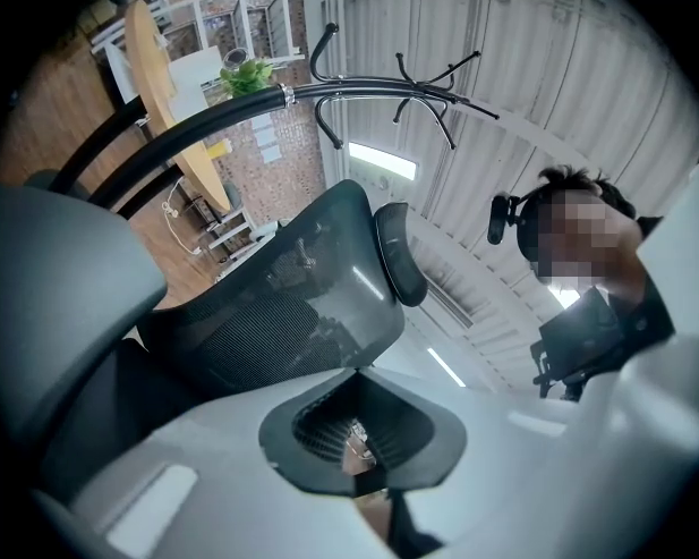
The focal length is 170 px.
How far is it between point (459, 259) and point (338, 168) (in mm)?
2367

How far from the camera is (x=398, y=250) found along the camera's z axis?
1.570 ft

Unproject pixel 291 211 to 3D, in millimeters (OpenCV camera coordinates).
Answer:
(-1041, -1226, 2872)

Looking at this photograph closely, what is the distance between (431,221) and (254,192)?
2.665m

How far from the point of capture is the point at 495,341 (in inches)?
84.85

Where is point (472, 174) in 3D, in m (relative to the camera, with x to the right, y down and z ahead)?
(1.289, -1.105, 1.383)

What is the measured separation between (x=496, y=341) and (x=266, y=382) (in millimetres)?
3216

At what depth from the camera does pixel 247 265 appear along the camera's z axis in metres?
0.235

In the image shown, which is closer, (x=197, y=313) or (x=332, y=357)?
(x=197, y=313)

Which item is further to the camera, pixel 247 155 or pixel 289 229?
pixel 247 155

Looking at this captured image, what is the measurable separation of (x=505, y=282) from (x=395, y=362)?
9.244 ft

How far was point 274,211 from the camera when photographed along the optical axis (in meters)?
2.669

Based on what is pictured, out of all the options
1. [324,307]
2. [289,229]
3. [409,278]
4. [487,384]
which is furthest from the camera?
[487,384]

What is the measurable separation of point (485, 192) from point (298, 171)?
2644 millimetres

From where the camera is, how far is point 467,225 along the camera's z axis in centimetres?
177.8

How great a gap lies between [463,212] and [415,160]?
2.896 feet

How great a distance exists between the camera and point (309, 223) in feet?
0.957

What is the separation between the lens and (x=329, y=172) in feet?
8.860

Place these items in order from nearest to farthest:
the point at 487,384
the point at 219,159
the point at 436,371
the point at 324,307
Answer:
the point at 324,307 → the point at 219,159 → the point at 487,384 → the point at 436,371

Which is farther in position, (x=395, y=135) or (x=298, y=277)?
(x=395, y=135)

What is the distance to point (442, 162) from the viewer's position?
1.583m

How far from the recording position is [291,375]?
31.4cm

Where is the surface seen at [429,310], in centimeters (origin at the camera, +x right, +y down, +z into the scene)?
(140.5, 53.8, 279.9)
